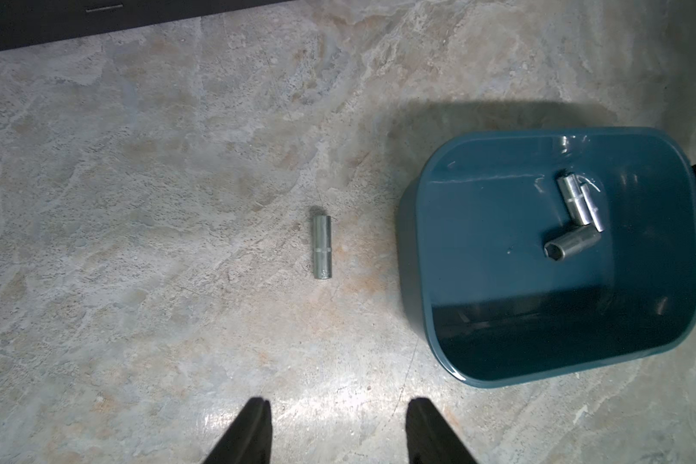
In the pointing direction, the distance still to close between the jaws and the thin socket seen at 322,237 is 147 millimeters.
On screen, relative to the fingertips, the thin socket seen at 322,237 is higher.
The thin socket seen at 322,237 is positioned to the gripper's left.
